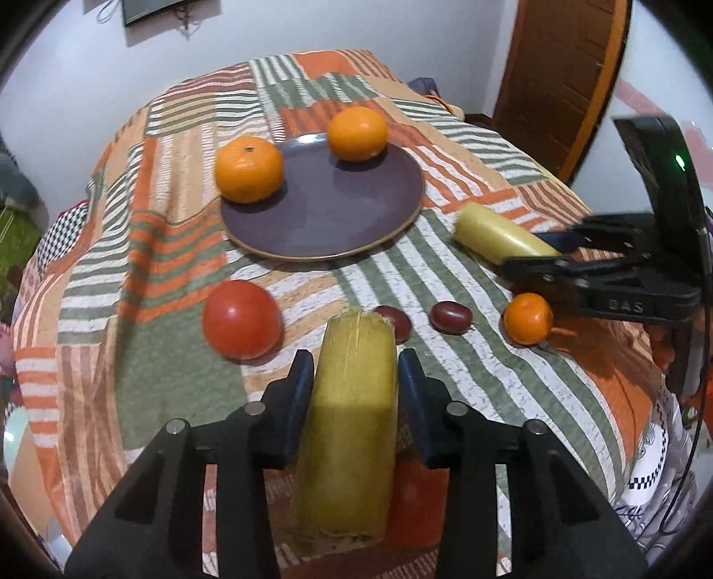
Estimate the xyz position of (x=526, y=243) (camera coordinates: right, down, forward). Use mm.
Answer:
(119, -31, 164)

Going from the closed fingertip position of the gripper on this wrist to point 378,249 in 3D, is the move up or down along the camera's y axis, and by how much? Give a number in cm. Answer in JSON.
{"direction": "up", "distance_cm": 6.3}

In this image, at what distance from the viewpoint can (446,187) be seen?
0.808 ft

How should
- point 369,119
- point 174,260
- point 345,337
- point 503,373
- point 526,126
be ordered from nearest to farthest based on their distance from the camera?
point 345,337
point 503,373
point 174,260
point 369,119
point 526,126

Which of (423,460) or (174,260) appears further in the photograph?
(174,260)

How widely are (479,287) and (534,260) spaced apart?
0.04m

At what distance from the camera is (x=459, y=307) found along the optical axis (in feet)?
0.53

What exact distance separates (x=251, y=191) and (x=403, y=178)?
0.14m

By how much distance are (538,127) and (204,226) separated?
7.084 feet

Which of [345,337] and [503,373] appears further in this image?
[503,373]

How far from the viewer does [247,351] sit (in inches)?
5.72

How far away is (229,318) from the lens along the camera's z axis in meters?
0.14

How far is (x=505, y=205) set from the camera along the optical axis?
243 mm

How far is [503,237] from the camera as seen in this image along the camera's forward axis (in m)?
0.17

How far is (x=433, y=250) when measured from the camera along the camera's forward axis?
0.665ft

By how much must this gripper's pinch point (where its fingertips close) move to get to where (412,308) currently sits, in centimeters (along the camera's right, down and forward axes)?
(3.7, -2.1, 4.6)

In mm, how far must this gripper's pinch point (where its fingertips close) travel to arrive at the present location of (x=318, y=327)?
48

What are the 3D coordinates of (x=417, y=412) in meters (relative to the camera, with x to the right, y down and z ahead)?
(0.019, 0.040, 0.079)

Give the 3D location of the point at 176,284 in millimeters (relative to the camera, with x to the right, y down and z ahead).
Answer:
(-154, -2, 197)

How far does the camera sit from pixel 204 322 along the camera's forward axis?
0.14 metres

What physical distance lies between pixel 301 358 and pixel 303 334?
0.209 ft

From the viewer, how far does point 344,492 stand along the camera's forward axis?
7.1cm

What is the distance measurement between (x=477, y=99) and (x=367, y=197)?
2203mm

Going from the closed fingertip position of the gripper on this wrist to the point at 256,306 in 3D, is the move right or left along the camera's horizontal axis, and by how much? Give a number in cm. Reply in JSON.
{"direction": "left", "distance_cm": 5.7}

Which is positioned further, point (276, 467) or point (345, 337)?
point (345, 337)

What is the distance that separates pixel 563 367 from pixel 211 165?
416 mm

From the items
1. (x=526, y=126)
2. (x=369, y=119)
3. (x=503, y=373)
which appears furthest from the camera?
(x=526, y=126)
